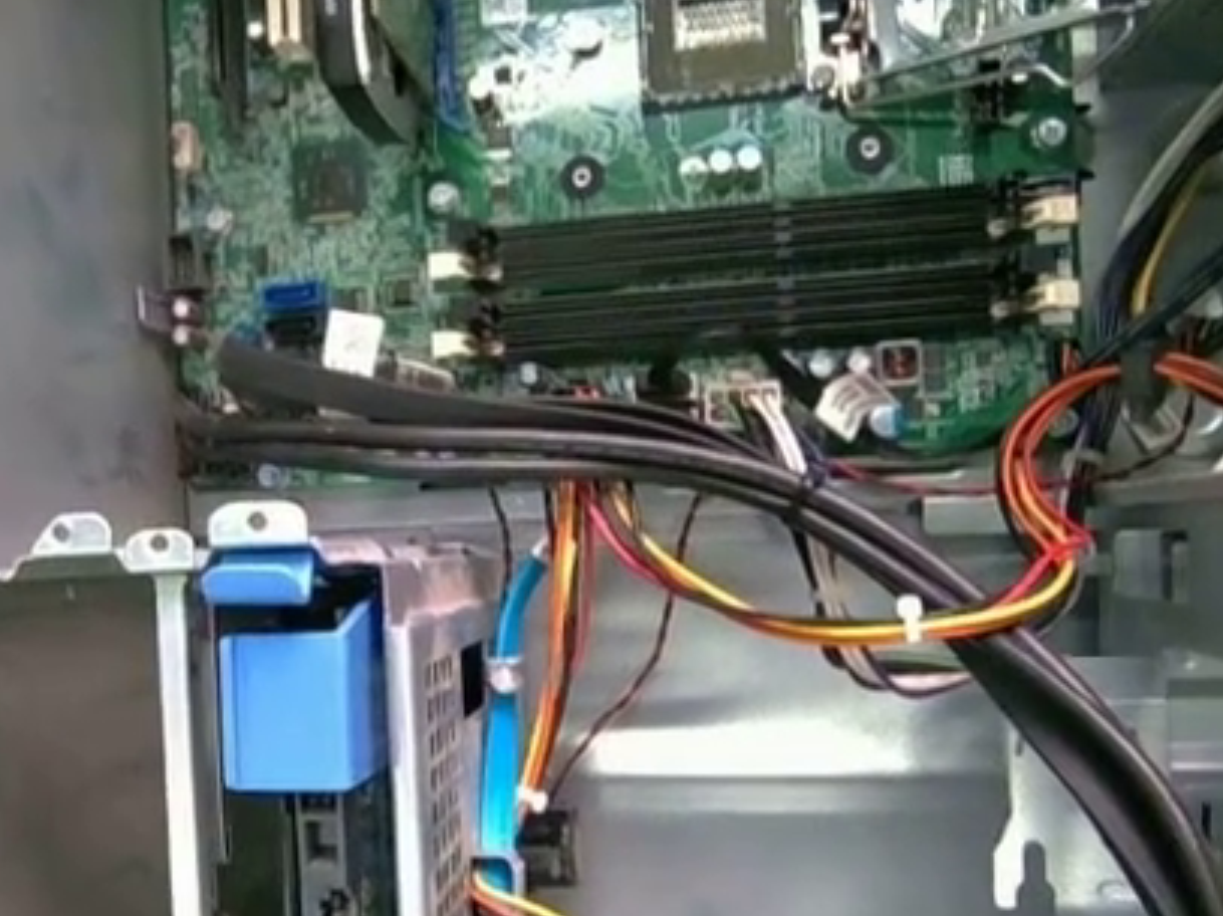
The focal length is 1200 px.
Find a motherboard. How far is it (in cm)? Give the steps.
Position in the image: (670, 122)
Edge pixels: (173, 147), (1082, 147)
Size in pixels = 1082 - 173 = 909 px
Actual size: about 24.4 cm
Distance = focal length * actual size / size in pixels = 1200 * 24.4 / 909 = 32.2 cm
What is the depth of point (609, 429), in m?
0.264
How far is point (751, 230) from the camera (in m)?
0.311
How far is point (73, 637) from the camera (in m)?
0.294
